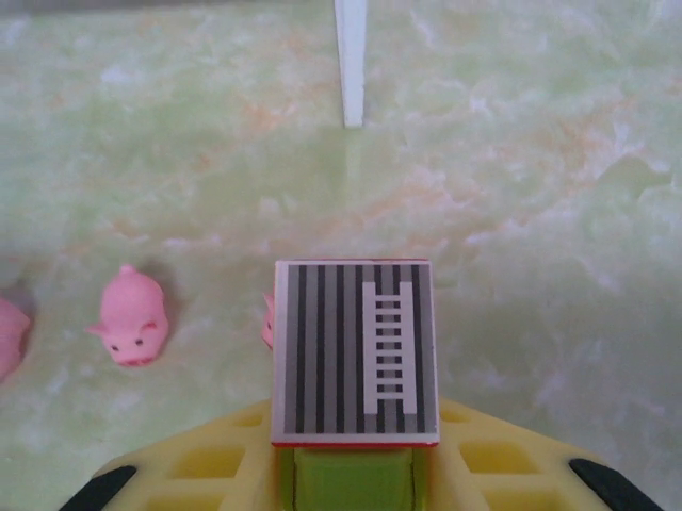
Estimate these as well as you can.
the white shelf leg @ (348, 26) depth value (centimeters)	20.4
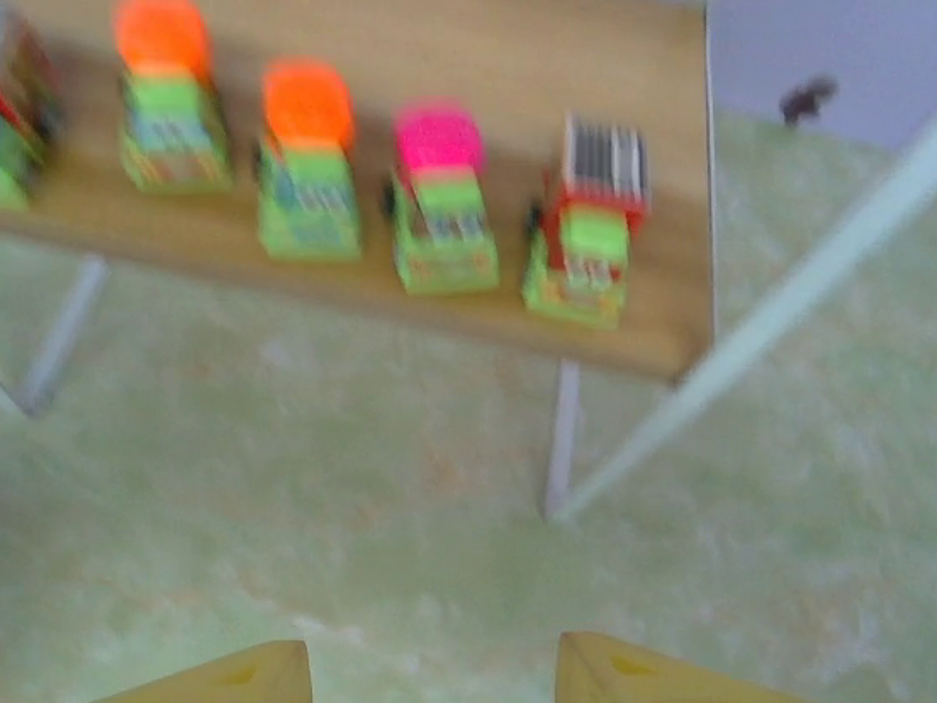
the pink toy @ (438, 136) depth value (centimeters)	19.4
